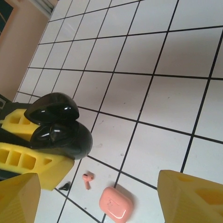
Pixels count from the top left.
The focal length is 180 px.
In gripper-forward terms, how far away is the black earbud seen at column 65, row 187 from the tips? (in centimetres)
Approx. 21.6 cm.
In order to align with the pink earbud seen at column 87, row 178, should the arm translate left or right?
Easy: left.
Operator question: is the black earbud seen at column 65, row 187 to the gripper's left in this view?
Yes.
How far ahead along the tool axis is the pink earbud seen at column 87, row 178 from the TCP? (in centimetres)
That'd be 20.3 cm.
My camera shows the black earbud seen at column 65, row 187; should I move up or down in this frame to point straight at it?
Down, in the camera frame.
